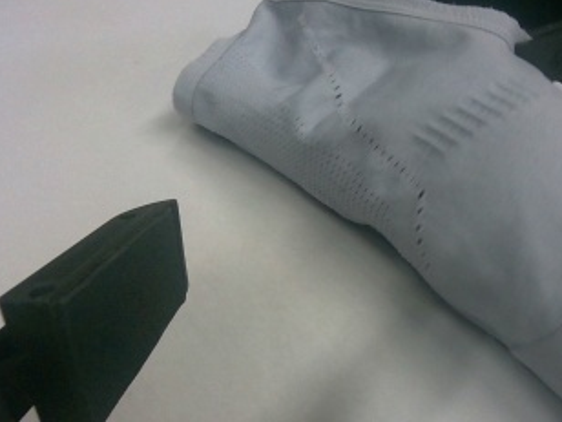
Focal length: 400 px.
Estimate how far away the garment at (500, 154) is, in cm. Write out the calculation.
True size ≈ 10.1 cm
Endpoints: (416, 267), (552, 86)
Size in the image = √((552 - 416)² + (267 - 86)²) = 226 px
Depth = focal length · true size / size in the image = 400 · 10.1 / 226 = 17.9 cm
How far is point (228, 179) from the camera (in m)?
0.221
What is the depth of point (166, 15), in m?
0.317
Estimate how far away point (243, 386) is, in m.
0.155
